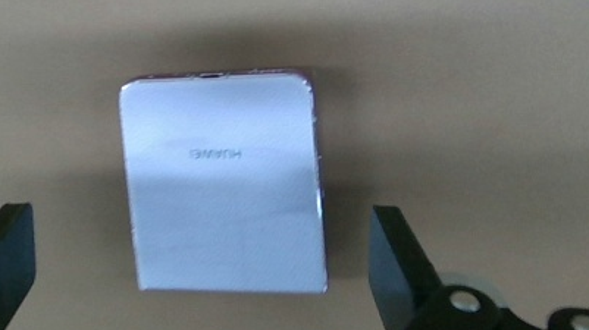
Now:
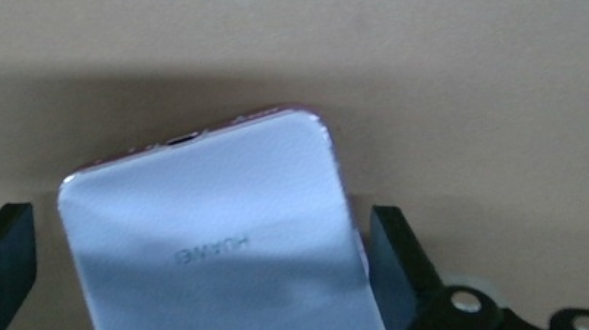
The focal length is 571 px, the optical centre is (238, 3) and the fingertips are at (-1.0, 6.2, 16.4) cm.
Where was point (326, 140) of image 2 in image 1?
[311, 100]
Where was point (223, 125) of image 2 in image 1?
[241, 72]
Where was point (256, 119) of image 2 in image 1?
[264, 74]
